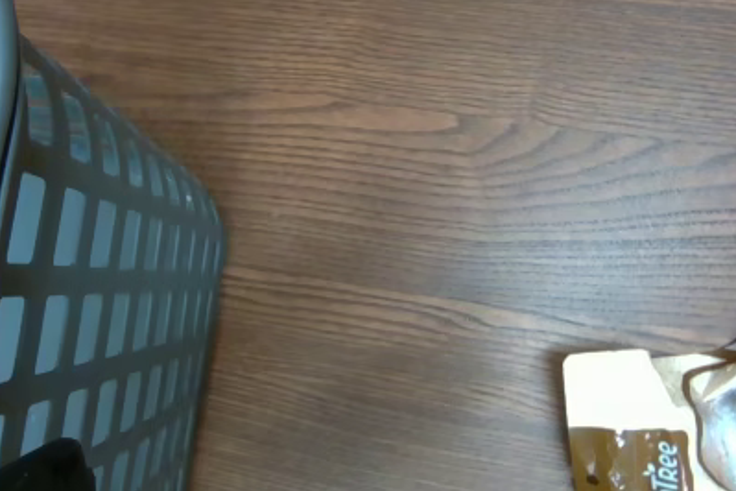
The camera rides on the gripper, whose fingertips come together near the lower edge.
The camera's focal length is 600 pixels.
left or right from the jaws to the grey basket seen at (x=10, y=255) - Left
TCP approach offset of the grey basket - 3 inches
